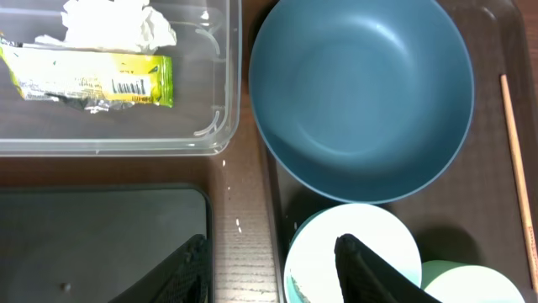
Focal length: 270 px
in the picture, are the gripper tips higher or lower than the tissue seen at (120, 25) Lower.
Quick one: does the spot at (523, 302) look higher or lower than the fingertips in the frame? Lower.
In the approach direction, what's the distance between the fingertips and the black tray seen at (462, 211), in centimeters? About 16.5 centimeters.
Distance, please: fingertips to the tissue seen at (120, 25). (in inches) About 8.7 inches.
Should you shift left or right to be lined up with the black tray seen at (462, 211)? Right.
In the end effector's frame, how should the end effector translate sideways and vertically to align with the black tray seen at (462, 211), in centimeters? Right 20.8 centimeters, then down 11.5 centimeters.
